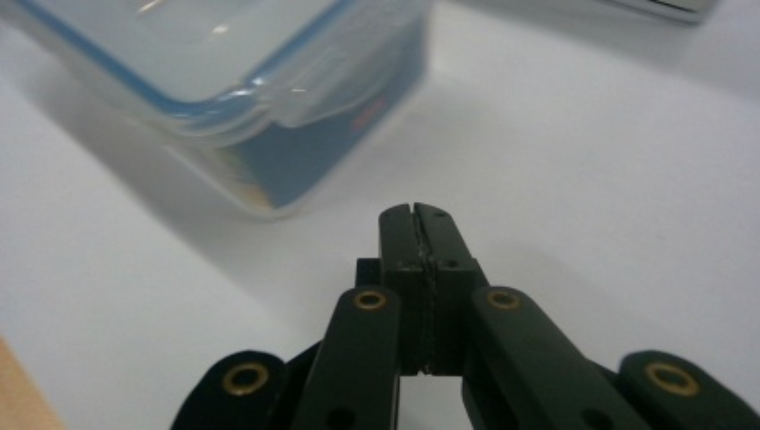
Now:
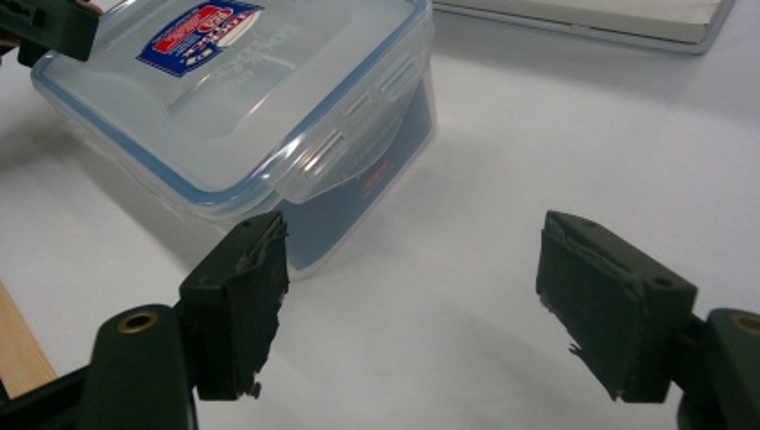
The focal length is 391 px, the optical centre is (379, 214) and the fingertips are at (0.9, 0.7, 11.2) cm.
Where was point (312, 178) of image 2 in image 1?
[306, 100]
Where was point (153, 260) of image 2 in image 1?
[103, 191]
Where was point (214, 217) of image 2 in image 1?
[187, 133]
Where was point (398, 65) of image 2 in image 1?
out of view
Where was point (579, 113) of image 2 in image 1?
[576, 71]
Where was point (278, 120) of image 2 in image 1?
[267, 31]
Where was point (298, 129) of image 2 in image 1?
[294, 42]
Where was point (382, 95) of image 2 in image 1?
[387, 17]
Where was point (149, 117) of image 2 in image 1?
[110, 14]
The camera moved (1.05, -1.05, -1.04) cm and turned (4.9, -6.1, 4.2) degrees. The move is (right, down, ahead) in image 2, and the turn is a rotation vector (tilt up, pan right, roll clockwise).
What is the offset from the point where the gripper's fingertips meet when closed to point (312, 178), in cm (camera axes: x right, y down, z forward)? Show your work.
In image 1: (306, 100)
Lens distortion: small
Corrected for the turn = (306, 100) rotated by (-4.9, 6.1, -4.2) degrees = (343, 141)
Disparity in y = 141 - 178 = -37 px
Pixels from centre = 141 - 214 = -73 px
Depth = (focal length * move down - pixels from centre * move ahead) / disparity = (391 * (-1.05) - (-73) * (-1.04)) / (-37) = (-410.55 - 75.92) / (-37) = -486.47 / (-37) = 13.1 cm
Right of the camera = (x - centre x) * depth / focal length = (312 - 379) * 13.1 / 391 = -2.2 cm
Down from the camera = (y - centre y) * depth / focal length = (178 - 214) * 13.1 / 391 = -1.2 cm
Offset = (right, down, depth) - fingertips = (-2.2, -1.2, 13.1) - (0.9, 0.7, 11.2) = (-3.1, -1.9, 1.9) cm
Between the fingers? no
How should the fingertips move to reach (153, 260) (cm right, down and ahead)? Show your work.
In image 1: (103, 191)
Lens distortion: small
Corrected for the turn = (103, 191) rotated by (-4.9, 6.1, -4.2) degrees = (161, 242)
Disparity in y = 242 - 260 = -18 px
Pixels from centre = 242 - 214 = 28 px
Depth = (focal length * move down - pixels from centre * move ahead) / disparity = (391 * (-1.05) - 28 * (-1.04)) / (-18) = (-410.55 - (-29.12)) / (-18) = -381.43 / (-18) = 21.2 cm
Right of the camera = (x - centre x) * depth / focal length = (153 - 379) * 21.2 / 391 = -12.3 cm
Down from the camera = (y - centre y) * depth / focal length = (260 - 214) * 21.2 / 391 = 2.5 cm
Offset = (right, down, depth) - fingertips = (-12.3, 2.5, 21.2) - (0.9, 0.7, 11.2) = (-13.2, 1.8, 10.0) cm
Between the fingers? no
